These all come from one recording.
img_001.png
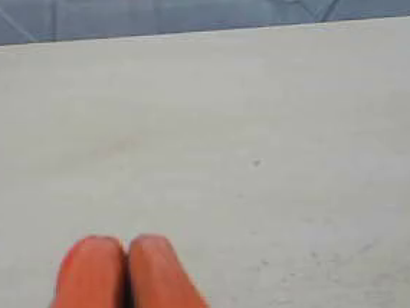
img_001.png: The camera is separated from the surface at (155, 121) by 51.9cm.
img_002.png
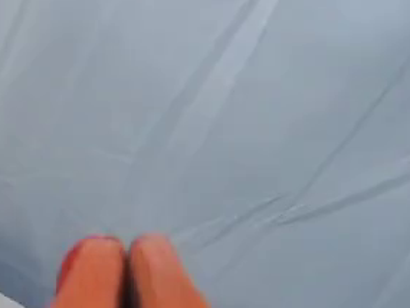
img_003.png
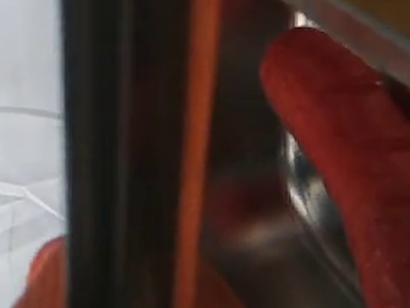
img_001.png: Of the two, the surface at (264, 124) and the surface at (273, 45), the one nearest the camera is the surface at (264, 124).
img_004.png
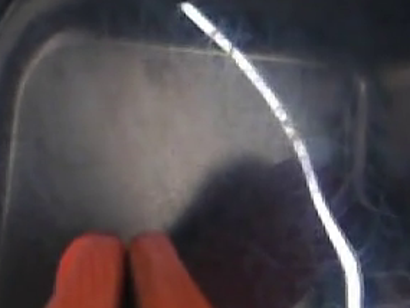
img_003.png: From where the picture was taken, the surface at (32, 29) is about 52.6cm away.
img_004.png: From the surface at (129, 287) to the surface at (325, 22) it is 9.1cm.
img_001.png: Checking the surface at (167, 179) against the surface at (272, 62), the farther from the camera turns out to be the surface at (272, 62).
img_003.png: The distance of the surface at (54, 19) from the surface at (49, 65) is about 3.6cm.
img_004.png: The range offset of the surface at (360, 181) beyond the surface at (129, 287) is 6.7cm.
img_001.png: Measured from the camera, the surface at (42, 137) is 50.4cm away.
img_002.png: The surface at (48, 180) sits 70.3cm from the camera.
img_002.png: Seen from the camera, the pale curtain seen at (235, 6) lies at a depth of 68.8cm.
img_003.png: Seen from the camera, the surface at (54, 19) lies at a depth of 53.0cm.
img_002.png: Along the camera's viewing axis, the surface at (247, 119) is 71.7cm out.
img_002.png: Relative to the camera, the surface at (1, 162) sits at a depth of 69.1cm.
